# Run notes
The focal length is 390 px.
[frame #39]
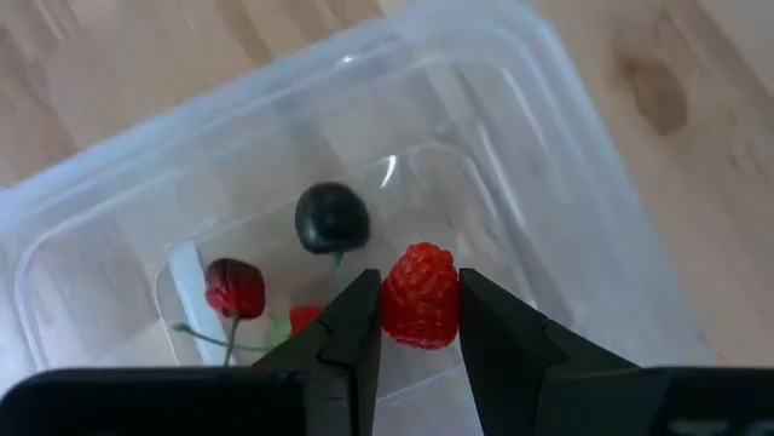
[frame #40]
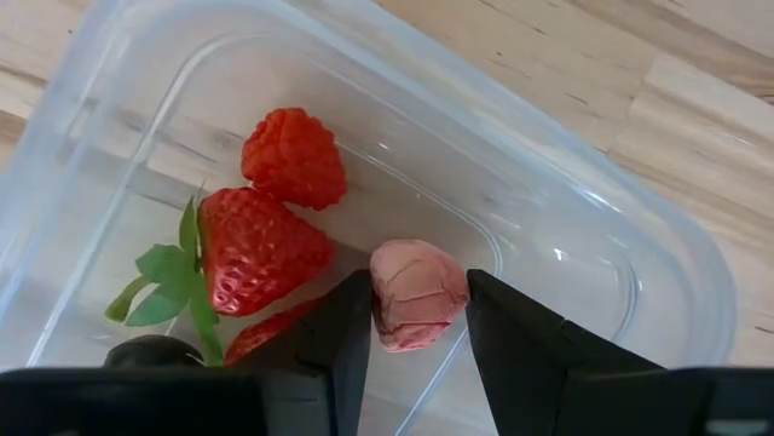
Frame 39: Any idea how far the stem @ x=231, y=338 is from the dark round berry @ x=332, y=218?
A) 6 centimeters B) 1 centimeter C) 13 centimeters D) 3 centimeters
A
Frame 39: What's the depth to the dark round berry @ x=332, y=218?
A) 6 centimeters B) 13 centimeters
B
